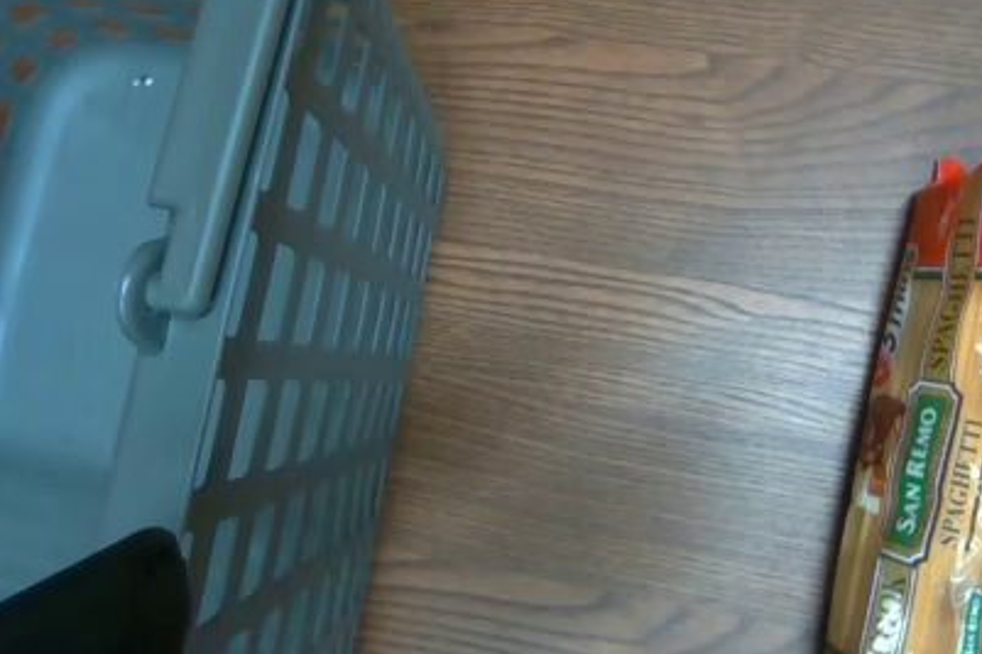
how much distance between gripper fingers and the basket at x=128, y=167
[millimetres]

429 mm

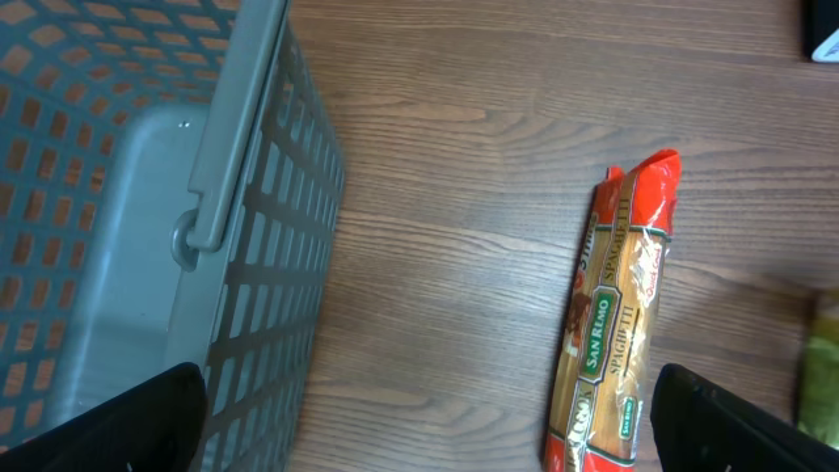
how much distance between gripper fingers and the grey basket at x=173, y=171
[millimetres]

446 mm

